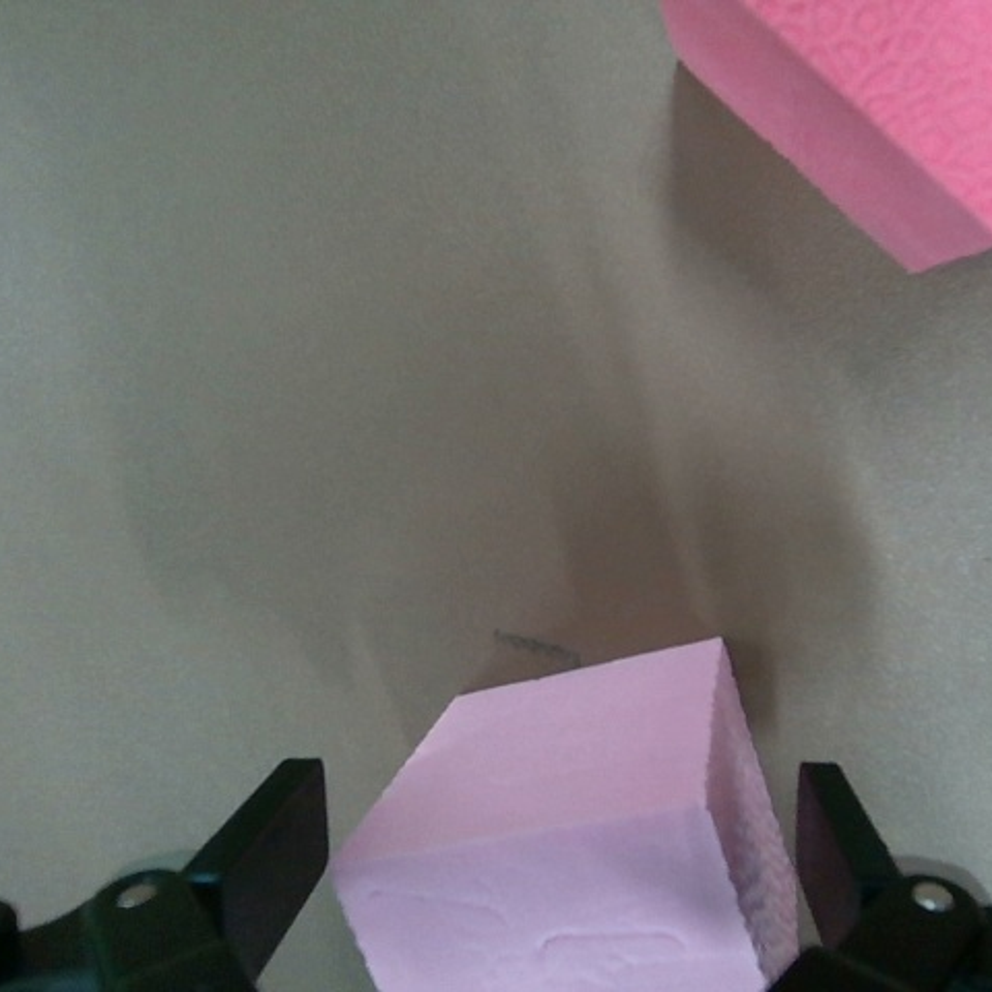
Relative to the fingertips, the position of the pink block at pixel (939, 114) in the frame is higher.
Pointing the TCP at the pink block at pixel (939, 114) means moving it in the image up.
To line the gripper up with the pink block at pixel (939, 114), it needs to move 4.7 centimetres right.
